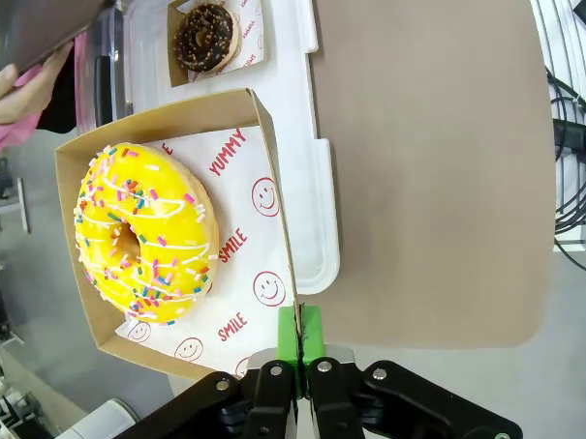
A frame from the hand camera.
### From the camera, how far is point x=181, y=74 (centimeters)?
approx. 42.5 centimeters

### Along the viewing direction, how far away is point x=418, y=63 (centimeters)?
approx. 33.5 centimeters

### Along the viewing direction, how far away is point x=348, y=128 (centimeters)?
approx. 38.1 centimeters

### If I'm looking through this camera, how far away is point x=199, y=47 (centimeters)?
approx. 40.0 centimeters

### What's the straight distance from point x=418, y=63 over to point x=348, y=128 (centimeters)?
approx. 10.9 centimeters

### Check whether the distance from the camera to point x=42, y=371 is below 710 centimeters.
yes

